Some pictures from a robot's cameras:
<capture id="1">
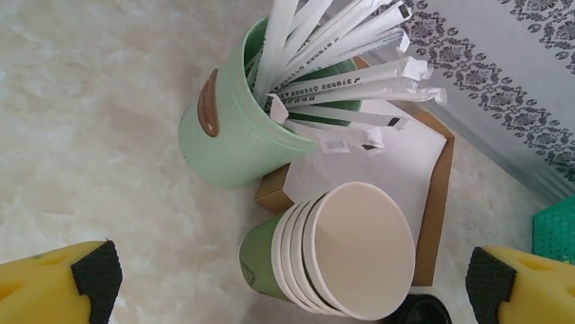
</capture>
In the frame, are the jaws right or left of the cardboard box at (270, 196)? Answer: right
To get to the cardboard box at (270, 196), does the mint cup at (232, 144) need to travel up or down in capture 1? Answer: down
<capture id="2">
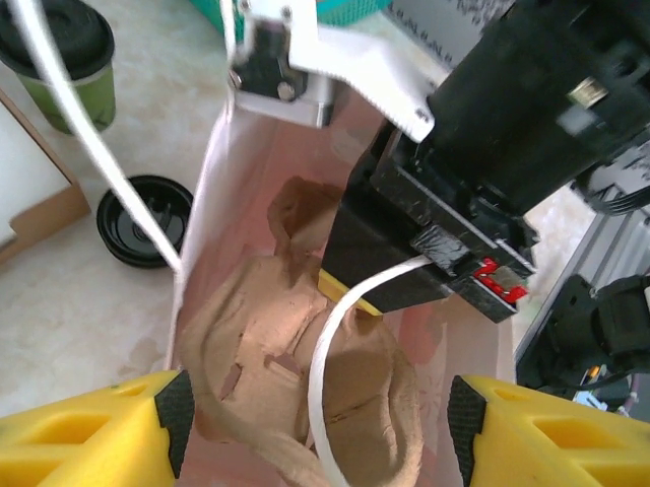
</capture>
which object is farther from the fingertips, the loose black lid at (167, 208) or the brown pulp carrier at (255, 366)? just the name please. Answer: the loose black lid
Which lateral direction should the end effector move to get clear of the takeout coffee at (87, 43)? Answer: right
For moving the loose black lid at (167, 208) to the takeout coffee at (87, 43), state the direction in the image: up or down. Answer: up
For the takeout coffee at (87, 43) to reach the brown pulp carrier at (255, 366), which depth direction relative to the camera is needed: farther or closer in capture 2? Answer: closer
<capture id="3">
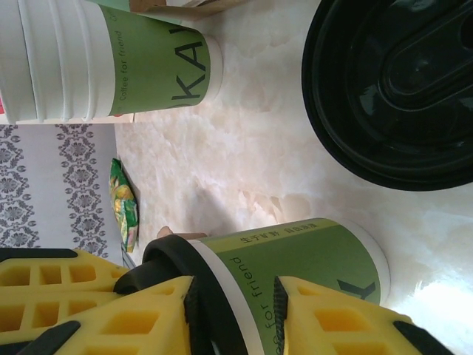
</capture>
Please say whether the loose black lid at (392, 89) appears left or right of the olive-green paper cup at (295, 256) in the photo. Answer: right
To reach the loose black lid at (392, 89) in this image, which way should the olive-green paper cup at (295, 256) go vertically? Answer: up
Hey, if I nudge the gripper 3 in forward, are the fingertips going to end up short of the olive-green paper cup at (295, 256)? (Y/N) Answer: N
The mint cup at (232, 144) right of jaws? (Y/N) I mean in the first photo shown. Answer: N
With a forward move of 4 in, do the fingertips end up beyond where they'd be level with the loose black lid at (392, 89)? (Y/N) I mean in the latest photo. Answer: Y
